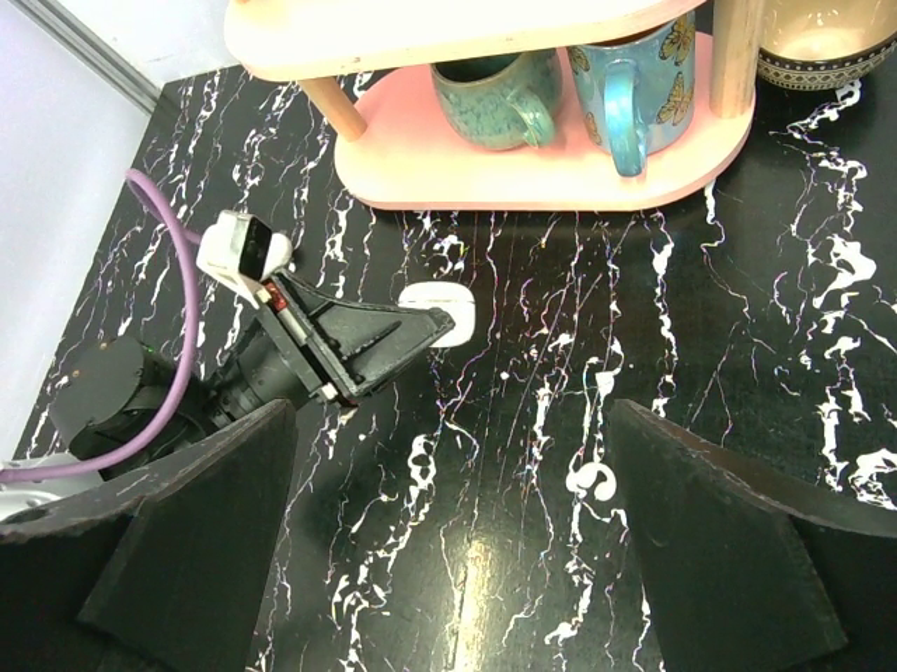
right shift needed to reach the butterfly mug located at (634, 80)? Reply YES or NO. YES
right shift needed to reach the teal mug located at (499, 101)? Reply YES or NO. YES
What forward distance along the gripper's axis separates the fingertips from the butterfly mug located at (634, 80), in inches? Around 10.6 inches
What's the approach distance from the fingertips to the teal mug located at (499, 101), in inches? Around 13.3 inches
